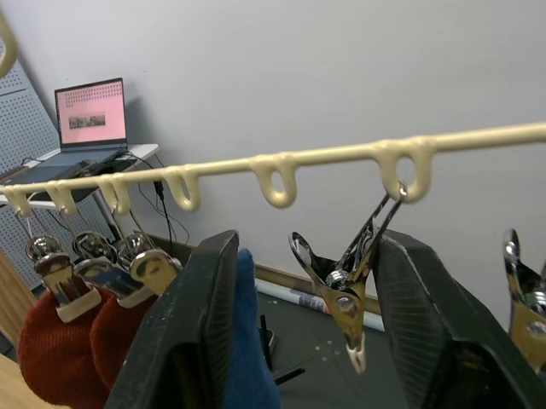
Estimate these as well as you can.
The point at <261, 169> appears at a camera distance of four inches.
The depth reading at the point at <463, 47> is twenty-seven inches.
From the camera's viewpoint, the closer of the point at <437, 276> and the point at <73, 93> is the point at <437, 276>.
